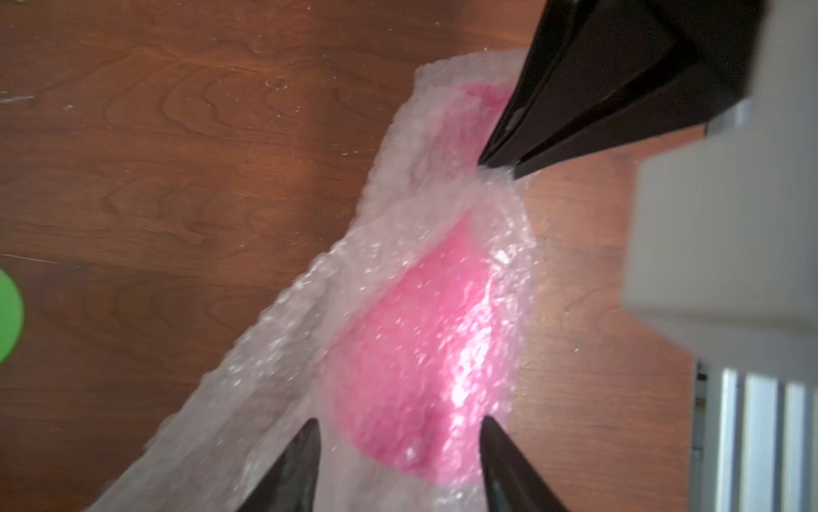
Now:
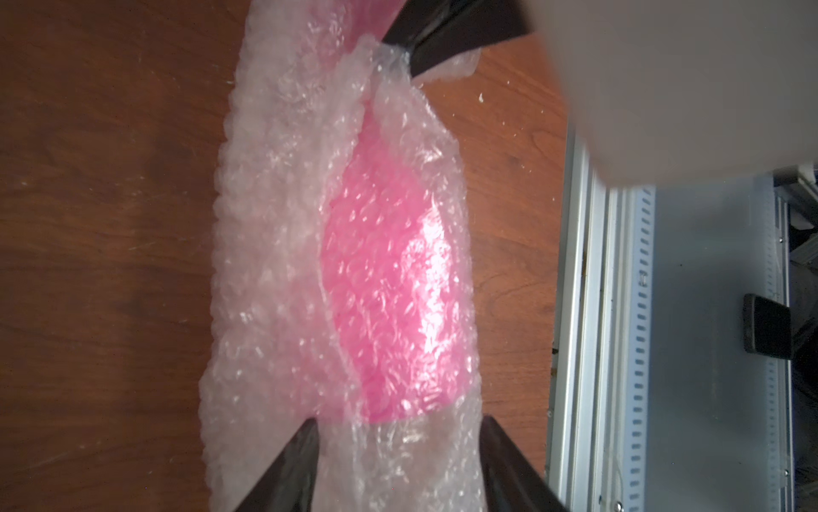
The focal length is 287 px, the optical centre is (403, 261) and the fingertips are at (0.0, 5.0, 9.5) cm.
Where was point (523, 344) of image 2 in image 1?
[645, 366]
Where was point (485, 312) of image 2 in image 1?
[589, 327]
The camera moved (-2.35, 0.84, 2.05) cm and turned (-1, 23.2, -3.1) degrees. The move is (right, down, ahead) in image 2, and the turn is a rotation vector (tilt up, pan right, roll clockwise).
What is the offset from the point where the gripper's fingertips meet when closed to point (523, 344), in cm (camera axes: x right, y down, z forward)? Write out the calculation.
Same point in image 1: (645, 366)
Lens distortion: small
Without the rotation = (645, 366) rotated by (1, -23.2, 3.1) degrees = (485, 348)
Parallax in x = 485 − 523 = -38 px
Pixels from centre = 485 − 403 = 82 px
Depth = (focal length × move right − pixels from centre × move ahead) ÷ parallax = (287 × (-2.35) − 82 × 2.05) ÷ (-38) = (-674.45 − 168.1) ÷ (-38) = -842.55 ÷ (-38) = 22.2 cm
Right of the camera ≈ 9.3 cm
Down from the camera ≈ 6.0 cm
Offset = (right, down, depth) − fingertips = (9.3, 6.0, 22.2) − (0.0, 5.0, 9.5) = (9.3, 1.0, 12.7) cm
Between the fingers? no
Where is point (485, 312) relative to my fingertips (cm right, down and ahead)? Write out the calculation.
Same point in image 1: (589, 327)
Lens distortion: small
Without the rotation = (589, 327) rotated by (1, -23.2, 3.1) degrees = (449, 318)
Parallax in x = 449 − 485 = -36 px
Pixels from centre = 449 − 403 = 46 px
Depth = (focal length × move right − pixels from centre × move ahead) ÷ parallax = (287 × (-2.35) − 46 × 2.05) ÷ (-36) = (-674.45 − 94.3) ÷ (-36) = -768.75 ÷ (-36) = 21.4 cm
Right of the camera ≈ 6.1 cm
Down from the camera ≈ 3.5 cm
Offset = (right, down, depth) − fingertips = (6.1, 3.5, 21.4) − (0.0, 5.0, 9.5) = (6.1, -1.5, 11.9) cm
Between the fingers? no
